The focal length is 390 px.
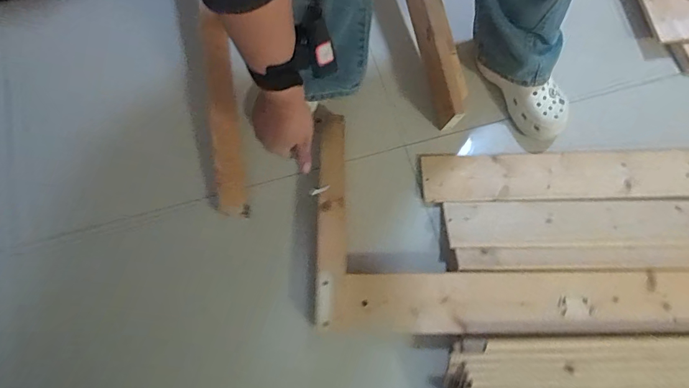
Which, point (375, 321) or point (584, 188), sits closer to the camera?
point (375, 321)

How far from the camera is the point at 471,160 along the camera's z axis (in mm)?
761

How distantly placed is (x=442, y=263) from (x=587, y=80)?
0.584 m

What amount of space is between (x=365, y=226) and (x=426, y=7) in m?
0.421

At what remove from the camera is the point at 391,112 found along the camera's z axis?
83.9cm

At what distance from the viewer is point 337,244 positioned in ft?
2.197

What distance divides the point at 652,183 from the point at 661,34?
0.320 meters

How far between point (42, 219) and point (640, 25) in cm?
134.6

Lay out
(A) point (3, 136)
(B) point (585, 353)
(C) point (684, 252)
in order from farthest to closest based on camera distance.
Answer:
1. (A) point (3, 136)
2. (C) point (684, 252)
3. (B) point (585, 353)

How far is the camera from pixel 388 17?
2.815 ft

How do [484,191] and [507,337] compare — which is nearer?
[507,337]

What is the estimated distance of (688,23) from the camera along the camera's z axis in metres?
0.791

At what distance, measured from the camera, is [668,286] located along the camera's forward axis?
644 mm

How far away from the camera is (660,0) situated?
819 millimetres

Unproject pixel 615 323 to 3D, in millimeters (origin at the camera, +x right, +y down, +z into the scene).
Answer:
(435, 207, 622)

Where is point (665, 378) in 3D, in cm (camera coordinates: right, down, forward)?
(50.2, 29.0, 60.8)

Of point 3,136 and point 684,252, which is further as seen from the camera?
point 3,136

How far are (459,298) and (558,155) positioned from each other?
1.184ft

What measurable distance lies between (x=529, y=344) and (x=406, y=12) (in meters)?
0.669

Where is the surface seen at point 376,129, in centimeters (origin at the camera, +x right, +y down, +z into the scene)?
(6.9, -14.0, 83.9)

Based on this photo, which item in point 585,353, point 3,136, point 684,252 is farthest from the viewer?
point 3,136

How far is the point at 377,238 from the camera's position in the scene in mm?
700

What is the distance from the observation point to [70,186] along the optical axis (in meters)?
0.864
